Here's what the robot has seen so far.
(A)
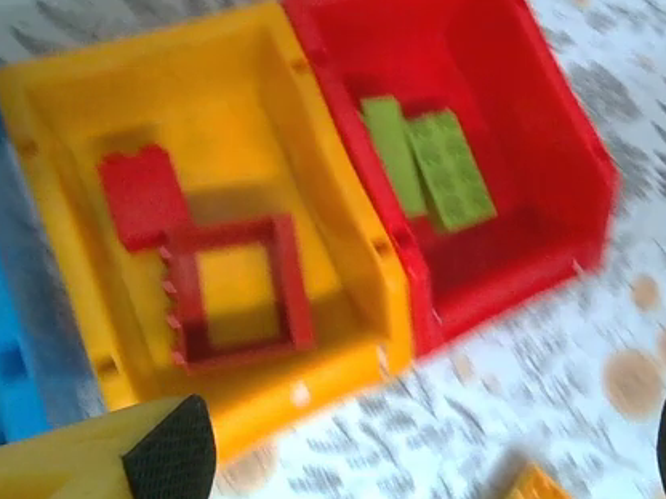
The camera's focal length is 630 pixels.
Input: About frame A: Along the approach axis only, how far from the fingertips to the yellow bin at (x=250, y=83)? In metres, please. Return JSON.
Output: {"value_m": 0.252}
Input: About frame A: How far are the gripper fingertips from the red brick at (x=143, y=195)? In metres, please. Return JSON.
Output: {"value_m": 0.233}
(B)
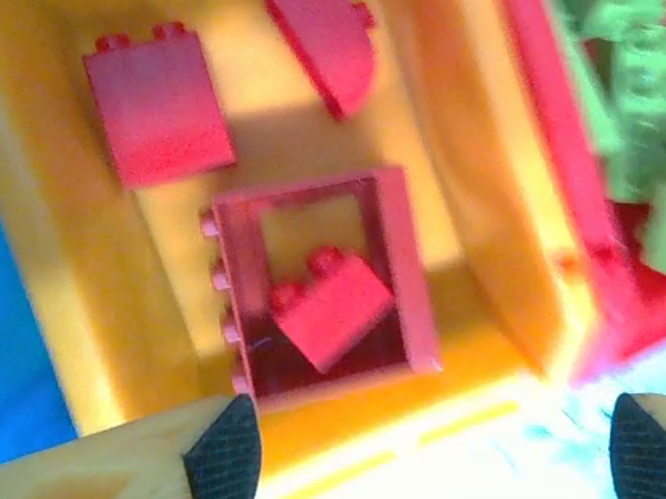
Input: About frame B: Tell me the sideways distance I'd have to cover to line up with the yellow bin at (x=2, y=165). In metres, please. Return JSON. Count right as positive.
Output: {"right_m": -0.089}
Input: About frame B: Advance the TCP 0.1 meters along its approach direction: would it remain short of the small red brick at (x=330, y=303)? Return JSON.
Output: {"value": false}
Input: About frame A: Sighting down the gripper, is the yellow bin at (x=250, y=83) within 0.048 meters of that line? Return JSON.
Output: {"value": false}
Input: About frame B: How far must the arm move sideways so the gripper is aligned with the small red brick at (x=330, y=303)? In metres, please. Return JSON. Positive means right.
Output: {"right_m": -0.030}
